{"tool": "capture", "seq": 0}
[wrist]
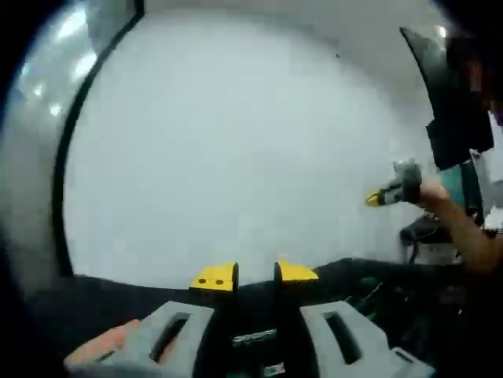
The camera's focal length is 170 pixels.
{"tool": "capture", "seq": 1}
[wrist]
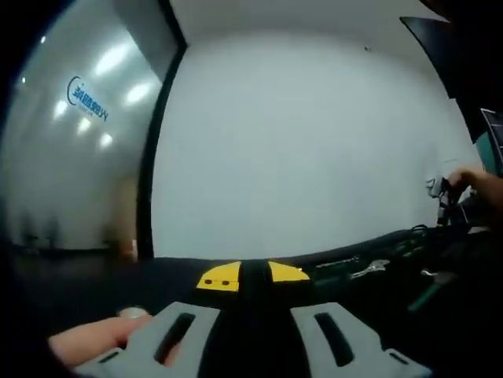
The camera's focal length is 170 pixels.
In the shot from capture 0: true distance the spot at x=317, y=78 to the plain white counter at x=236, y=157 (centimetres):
73.0
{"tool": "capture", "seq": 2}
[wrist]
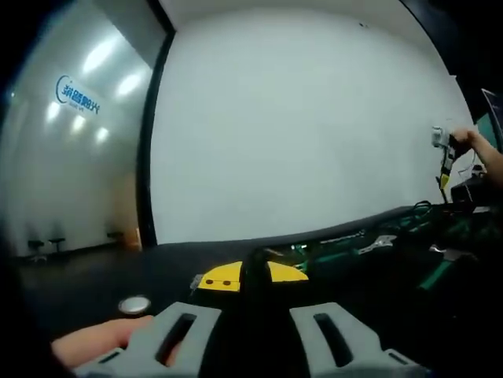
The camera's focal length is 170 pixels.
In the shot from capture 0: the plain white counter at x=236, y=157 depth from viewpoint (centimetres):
57.1
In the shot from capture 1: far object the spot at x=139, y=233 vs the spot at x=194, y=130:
spot at x=194, y=130
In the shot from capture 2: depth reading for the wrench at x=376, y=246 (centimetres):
20.7
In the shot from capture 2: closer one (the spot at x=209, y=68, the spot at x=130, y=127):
spot at x=130, y=127
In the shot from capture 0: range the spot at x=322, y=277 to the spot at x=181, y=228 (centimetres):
48.7
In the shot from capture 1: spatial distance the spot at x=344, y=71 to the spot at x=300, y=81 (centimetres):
39.0
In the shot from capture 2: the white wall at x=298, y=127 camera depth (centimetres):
64.8
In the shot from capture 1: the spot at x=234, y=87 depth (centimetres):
78.5
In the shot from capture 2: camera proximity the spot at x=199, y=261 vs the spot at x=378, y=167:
spot at x=199, y=261
